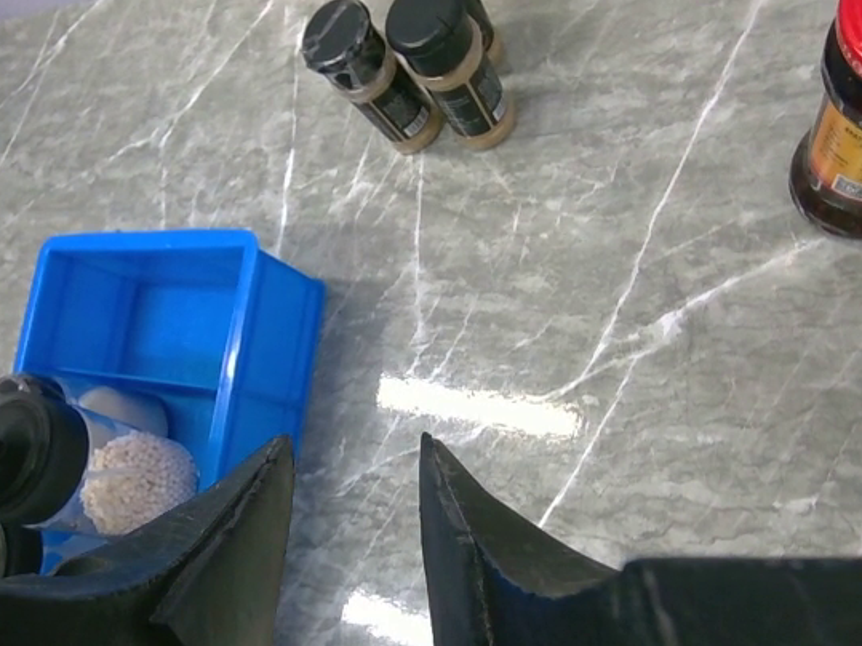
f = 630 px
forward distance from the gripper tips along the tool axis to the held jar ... 8 cm.
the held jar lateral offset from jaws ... Left by 13 cm.
